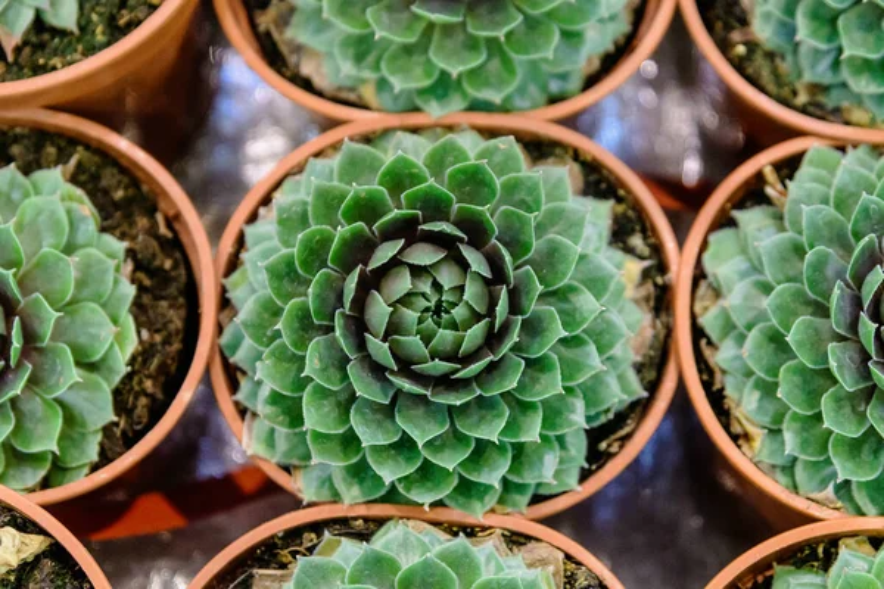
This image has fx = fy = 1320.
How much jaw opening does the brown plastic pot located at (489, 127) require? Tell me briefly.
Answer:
Best guess: 108 millimetres.
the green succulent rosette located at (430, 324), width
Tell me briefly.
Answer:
Probably around 89 millimetres.
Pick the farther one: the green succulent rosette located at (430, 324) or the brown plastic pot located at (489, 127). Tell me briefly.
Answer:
The more distant is the brown plastic pot.
